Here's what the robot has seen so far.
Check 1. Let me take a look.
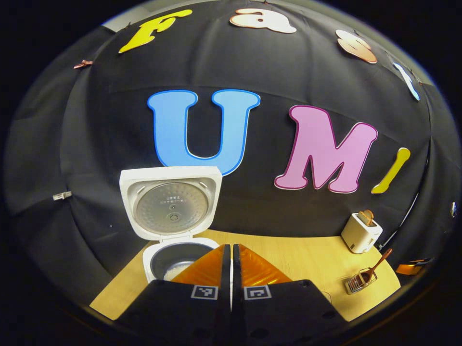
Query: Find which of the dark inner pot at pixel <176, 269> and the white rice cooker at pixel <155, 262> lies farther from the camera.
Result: The dark inner pot.
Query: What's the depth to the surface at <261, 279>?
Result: About 6.8 cm.
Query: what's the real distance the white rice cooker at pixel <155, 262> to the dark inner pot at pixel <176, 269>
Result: About 10.5 cm.
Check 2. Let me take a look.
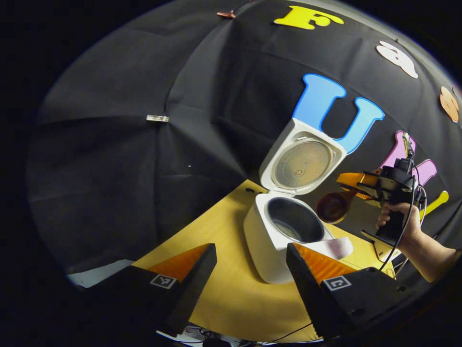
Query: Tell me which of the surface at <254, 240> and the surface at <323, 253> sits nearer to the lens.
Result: The surface at <323, 253>.
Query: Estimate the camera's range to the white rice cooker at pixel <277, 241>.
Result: About 29.2 cm.
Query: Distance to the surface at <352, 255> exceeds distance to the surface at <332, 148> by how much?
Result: About 8.7 cm.
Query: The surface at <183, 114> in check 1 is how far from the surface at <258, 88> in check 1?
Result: About 22.2 cm.
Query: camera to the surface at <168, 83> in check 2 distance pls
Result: About 47.2 cm.
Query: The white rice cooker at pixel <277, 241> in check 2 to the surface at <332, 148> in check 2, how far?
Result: About 32.5 cm.
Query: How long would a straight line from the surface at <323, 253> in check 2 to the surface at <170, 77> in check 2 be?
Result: About 77.9 cm.
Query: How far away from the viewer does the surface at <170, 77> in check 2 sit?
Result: About 45.8 cm.
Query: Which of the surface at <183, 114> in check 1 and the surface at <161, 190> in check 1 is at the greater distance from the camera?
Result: The surface at <183, 114> in check 1.
